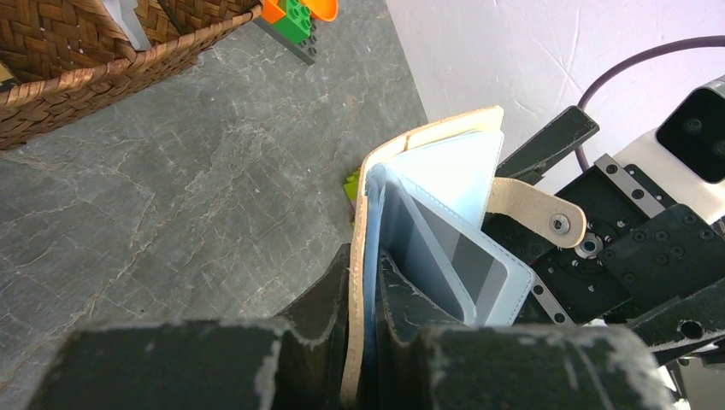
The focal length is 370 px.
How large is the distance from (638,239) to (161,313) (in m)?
0.27

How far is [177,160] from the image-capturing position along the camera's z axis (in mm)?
239

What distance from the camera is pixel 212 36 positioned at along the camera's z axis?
18.8cm

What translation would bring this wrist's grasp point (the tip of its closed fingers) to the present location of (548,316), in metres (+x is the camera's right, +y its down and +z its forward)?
(0.104, 0.044, 0.060)

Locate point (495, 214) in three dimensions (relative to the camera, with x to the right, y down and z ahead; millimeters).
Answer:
(76, 5, 222)

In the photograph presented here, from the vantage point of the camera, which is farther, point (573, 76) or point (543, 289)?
point (573, 76)

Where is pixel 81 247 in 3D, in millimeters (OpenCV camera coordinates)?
(-145, 21, 184)

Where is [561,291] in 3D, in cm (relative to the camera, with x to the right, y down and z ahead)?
(11.2, 5.0, 21.3)

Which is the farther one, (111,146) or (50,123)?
(111,146)

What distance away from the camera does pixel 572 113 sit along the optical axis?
0.721 feet

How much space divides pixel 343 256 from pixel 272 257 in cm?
17.9

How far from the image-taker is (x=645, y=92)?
22.38 inches

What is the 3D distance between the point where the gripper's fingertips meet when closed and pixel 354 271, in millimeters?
49

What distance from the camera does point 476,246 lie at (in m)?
0.11

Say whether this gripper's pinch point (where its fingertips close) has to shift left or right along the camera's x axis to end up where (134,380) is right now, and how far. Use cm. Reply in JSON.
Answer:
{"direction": "left", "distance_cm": 1.8}

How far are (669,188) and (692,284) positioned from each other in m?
0.06

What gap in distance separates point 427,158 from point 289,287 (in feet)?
0.65

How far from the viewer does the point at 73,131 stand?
0.631ft

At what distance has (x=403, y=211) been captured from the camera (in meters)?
0.12

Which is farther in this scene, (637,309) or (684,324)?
(637,309)

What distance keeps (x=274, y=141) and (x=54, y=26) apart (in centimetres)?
17.7

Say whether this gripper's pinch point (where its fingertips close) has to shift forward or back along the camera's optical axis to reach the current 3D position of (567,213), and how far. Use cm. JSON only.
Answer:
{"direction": "forward", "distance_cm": 2.9}

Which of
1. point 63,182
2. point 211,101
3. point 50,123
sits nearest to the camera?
point 50,123

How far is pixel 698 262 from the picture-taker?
18.2cm

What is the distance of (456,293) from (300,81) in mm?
316

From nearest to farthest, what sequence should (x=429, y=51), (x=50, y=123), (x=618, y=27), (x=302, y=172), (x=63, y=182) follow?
(x=50, y=123) < (x=63, y=182) < (x=302, y=172) < (x=618, y=27) < (x=429, y=51)

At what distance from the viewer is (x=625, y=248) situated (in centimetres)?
20.1
